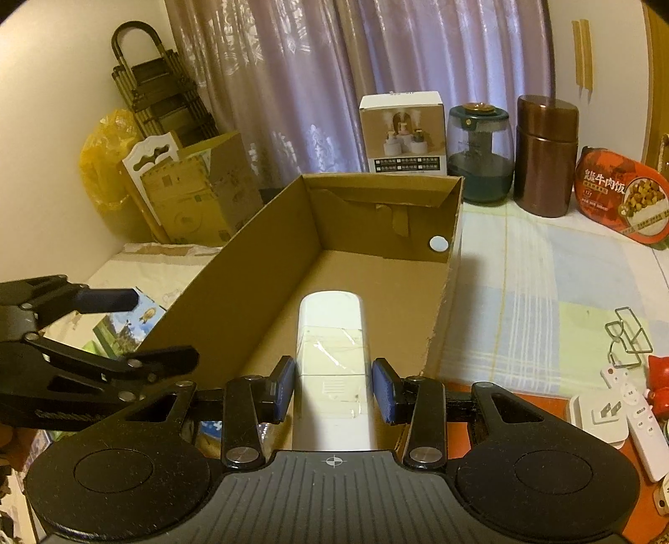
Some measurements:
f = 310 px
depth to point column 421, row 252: 406 millimeters
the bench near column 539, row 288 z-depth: 337 millimeters
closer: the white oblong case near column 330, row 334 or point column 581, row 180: the white oblong case near column 330, row 334
